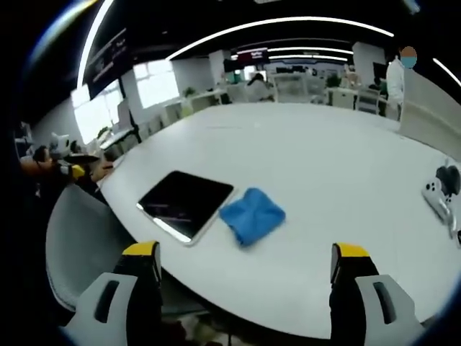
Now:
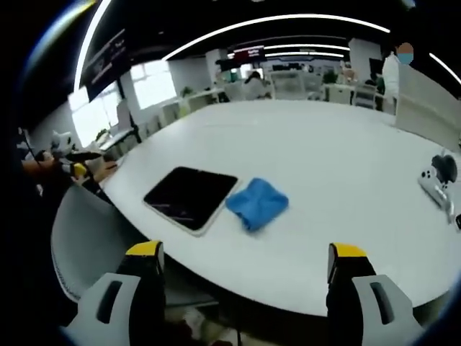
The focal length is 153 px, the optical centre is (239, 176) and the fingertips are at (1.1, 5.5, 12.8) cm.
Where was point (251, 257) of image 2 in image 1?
[242, 273]
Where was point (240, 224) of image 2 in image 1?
[233, 237]
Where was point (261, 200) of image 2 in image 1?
[257, 212]
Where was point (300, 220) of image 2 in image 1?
[297, 235]
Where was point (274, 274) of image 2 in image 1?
[266, 291]
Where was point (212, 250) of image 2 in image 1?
[203, 262]
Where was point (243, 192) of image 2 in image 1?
[238, 202]
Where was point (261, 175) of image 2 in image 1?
[257, 184]
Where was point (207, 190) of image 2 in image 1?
[202, 197]
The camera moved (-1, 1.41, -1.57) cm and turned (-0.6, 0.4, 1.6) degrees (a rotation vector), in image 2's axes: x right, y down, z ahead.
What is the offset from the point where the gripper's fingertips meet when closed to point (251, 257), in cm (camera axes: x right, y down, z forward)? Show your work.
Match in image 1: (242, 273)
Lens distortion: too large to triangulate
Estimated depth ≈ 20.3 cm
Right of the camera ≈ 1.8 cm
Down from the camera ≈ 12.0 cm
Offset = (right, down, depth) − fingertips = (1.8, 12.0, 20.3) − (1.1, 5.5, 12.8) = (0.7, 6.5, 7.5) cm
Between the fingers? no
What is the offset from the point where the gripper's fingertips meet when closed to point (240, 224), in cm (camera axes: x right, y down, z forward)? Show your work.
Match in image 1: (233, 237)
Lens distortion: too large to triangulate
Estimated depth ≈ 25.6 cm
Right of the camera ≈ 0.2 cm
Down from the camera ≈ 8.3 cm
Offset = (right, down, depth) − fingertips = (0.2, 8.3, 25.6) − (1.1, 5.5, 12.8) = (-0.9, 2.8, 12.8) cm
Between the fingers? no
